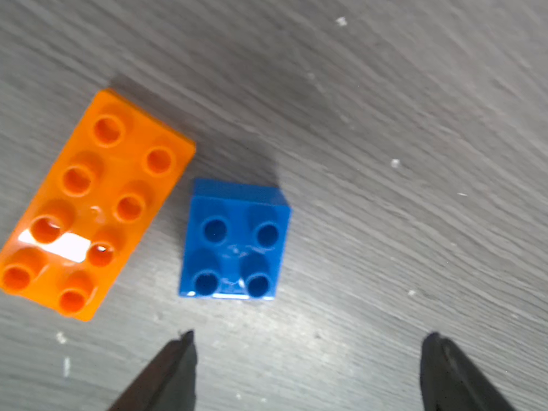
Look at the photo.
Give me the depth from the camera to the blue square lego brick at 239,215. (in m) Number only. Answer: 0.114
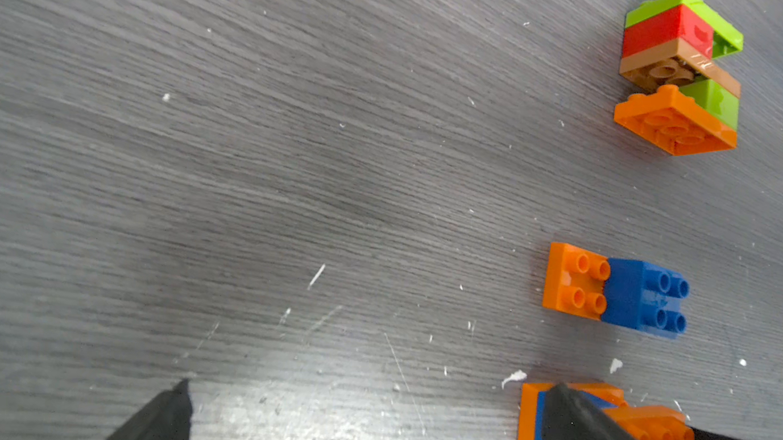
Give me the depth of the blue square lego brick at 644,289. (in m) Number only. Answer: 0.185
